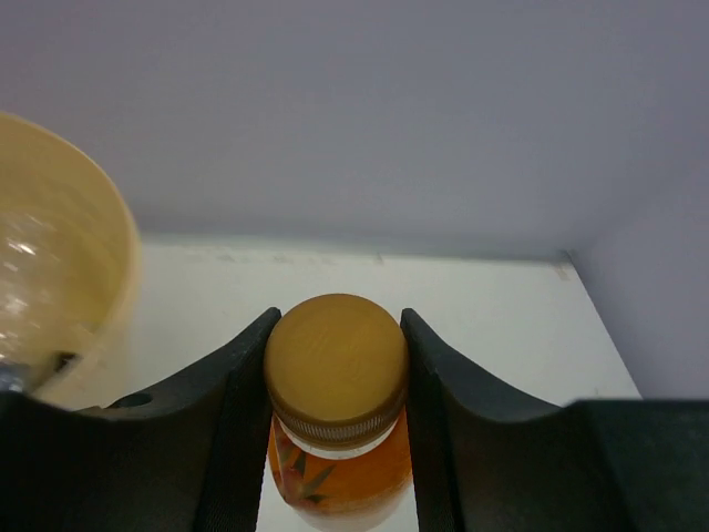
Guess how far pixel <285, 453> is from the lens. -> Around 0.14 m.
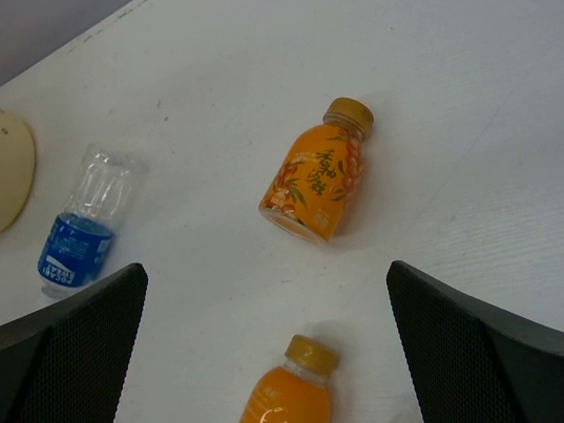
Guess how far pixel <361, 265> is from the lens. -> Around 0.35 m.
